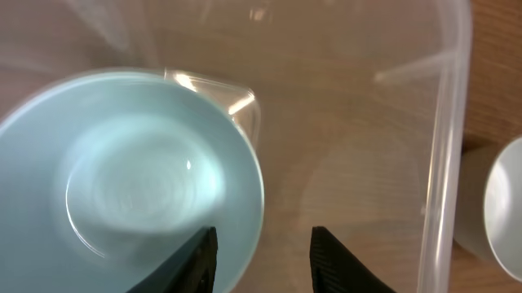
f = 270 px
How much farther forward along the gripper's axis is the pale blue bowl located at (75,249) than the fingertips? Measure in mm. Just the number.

27

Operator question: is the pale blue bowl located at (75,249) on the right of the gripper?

nope

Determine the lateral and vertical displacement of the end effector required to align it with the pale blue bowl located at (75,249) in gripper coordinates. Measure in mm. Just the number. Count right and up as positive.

-94, -33

